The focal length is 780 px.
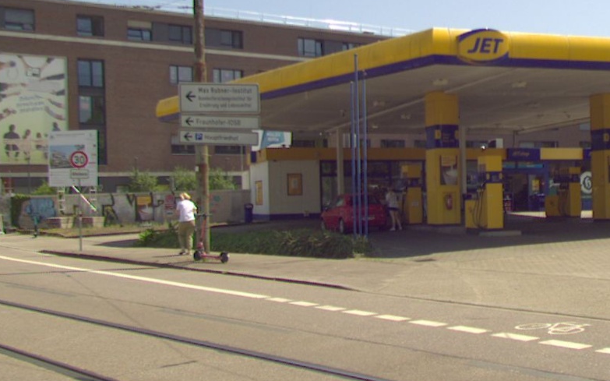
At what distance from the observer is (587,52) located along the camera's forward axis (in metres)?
20.6

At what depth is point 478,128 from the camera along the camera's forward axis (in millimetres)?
43035

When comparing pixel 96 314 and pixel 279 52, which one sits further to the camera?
pixel 279 52

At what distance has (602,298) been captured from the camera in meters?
10.5

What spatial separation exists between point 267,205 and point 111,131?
104ft

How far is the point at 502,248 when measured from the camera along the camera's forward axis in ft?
61.3

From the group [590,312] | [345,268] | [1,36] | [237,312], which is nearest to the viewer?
[590,312]

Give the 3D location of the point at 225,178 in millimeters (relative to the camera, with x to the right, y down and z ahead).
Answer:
(-6823, -1009, 70807)

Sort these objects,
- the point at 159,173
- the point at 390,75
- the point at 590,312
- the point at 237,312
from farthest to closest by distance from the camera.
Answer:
the point at 159,173 → the point at 390,75 → the point at 237,312 → the point at 590,312

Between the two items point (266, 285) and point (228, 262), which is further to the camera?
point (228, 262)

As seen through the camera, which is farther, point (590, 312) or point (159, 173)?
point (159, 173)

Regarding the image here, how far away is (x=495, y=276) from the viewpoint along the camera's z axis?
44.6ft

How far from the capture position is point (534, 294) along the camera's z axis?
11.3 m

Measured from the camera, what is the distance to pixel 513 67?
2120 cm

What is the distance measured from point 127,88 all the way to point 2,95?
918cm

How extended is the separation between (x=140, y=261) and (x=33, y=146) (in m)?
46.1

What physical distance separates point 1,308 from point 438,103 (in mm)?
17040

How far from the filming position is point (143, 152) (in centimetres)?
6769

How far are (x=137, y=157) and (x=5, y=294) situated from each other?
54.0m

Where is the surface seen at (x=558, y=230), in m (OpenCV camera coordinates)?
(7.73, 1.20, 22.95)

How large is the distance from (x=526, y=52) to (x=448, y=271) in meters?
8.09

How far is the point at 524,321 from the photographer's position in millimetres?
8799

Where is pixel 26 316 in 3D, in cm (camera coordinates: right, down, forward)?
(-367, 164, 1107)
